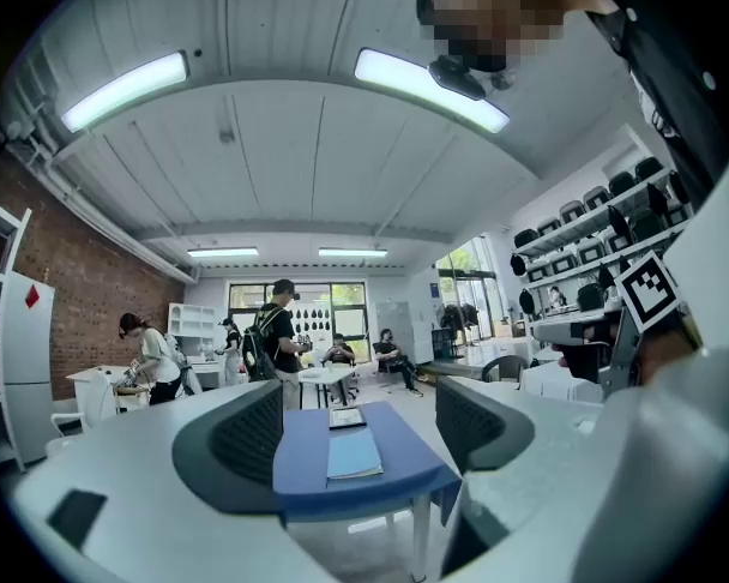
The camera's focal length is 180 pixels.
Operator: The spot at pixel (457, 232) — depth?
(a) 3.40 meters
(b) 6.86 meters
Robot: a
Operator: For this image, determine the depth of the spot at pixel (360, 280).
(a) 3.12 meters
(b) 5.10 meters
Robot: b
Operator: Let me check the distance from the spot at pixel (326, 196) to the spot at pixel (360, 280).
(a) 3.08 meters
(b) 1.81 meters
(c) 5.25 meters
Robot: a
